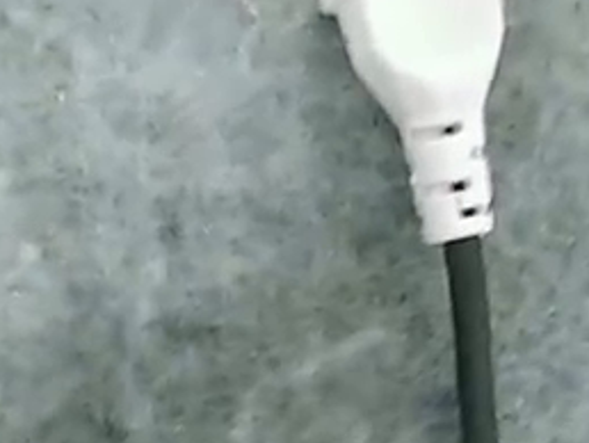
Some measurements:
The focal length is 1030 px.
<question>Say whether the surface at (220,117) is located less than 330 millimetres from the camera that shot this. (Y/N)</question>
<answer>Y.</answer>
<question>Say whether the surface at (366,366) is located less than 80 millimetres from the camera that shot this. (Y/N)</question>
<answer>N.</answer>
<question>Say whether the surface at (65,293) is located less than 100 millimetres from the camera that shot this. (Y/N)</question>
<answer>N.</answer>
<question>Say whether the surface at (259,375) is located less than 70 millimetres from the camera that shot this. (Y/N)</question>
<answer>N.</answer>
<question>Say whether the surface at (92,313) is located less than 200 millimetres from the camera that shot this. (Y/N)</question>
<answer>Y.</answer>
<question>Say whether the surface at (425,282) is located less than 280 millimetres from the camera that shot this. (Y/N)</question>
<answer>Y.</answer>
